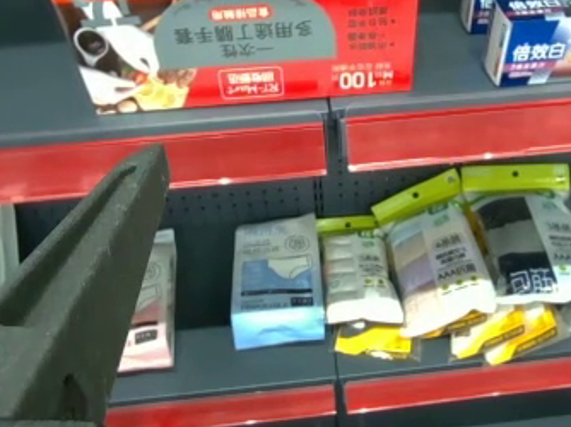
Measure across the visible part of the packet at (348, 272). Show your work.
True size ≈ 9.1 cm
Edge pixels: (324, 275), (386, 268)
Apparent size = sqrt((386 - 324)^2 + (275 - 268)^2) = 62 px
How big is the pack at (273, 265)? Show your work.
True size ≈ 17.9 cm
Edge pixels: (270, 222), (280, 343)
Apparent size = sqrt((280 - 270)^2 + (343 - 222)^2) = 121 px
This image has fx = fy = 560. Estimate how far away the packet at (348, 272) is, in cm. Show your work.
Distance = focal length * true size / apparent size = 560 * 9.1 / 62 = 82.2 cm
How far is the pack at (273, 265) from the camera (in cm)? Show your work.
Distance = focal length * true size / apparent size = 560 * 17.9 / 121 = 82.8 cm
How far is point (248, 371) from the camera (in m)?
0.732
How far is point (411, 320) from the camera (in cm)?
77.3
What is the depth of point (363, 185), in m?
0.857
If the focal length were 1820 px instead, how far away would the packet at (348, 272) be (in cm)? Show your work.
Distance = focal length * true size / apparent size = 1820 * 9.1 / 62 = 267.1 cm
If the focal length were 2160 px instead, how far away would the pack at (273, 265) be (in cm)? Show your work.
Distance = focal length * true size / apparent size = 2160 * 17.9 / 121 = 319.5 cm
